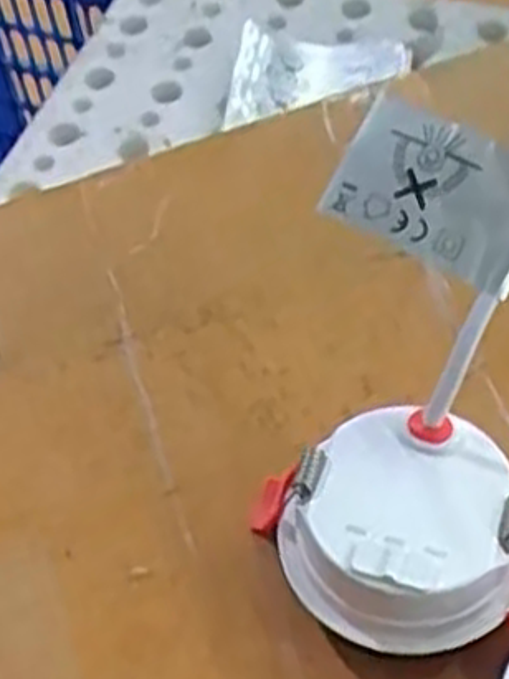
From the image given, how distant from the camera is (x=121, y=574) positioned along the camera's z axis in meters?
0.34

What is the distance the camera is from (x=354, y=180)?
1.044 feet

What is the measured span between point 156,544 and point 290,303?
0.10 metres

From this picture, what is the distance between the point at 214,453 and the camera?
35.6 centimetres

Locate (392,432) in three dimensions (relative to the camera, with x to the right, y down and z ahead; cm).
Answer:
(4.0, 2.7, 32.7)

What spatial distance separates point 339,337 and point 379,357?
0.59 inches

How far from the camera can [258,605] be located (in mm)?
330

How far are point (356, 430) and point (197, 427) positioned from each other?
0.191ft

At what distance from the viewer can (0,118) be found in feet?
4.45

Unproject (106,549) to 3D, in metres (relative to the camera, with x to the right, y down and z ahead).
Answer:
(-0.044, 0.062, 0.342)

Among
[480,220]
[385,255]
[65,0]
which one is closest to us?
[480,220]

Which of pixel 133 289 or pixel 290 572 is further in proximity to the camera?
pixel 133 289

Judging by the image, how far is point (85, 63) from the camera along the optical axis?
37.94 inches

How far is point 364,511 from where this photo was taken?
0.31 m

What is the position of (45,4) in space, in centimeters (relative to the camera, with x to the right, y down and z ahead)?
(-21.4, -34.4, 117.3)

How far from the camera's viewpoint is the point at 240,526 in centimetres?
34.2

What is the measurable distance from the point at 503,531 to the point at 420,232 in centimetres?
8.4

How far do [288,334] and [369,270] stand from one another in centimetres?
3.6

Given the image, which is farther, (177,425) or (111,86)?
(111,86)

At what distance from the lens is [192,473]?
353mm

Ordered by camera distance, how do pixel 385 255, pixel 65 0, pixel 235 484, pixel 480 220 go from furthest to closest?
pixel 65 0
pixel 385 255
pixel 235 484
pixel 480 220

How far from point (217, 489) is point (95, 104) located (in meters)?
0.67

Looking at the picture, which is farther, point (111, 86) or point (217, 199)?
point (111, 86)
